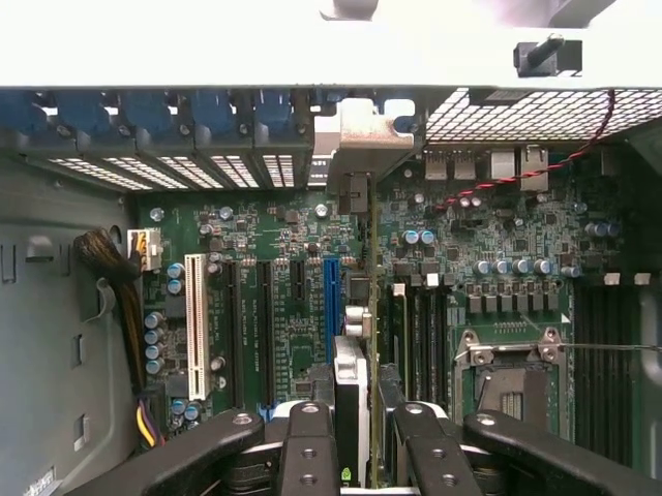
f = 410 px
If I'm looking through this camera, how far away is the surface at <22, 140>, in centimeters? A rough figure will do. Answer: about 14 cm
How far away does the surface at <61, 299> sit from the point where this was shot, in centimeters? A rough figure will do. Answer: about 18 cm
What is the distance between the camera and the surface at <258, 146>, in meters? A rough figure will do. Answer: about 0.14 m
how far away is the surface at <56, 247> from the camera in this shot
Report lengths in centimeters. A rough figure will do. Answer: about 17 cm
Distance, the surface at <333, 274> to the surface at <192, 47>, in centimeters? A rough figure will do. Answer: about 17 cm
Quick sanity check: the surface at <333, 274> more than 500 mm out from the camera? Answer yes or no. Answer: no
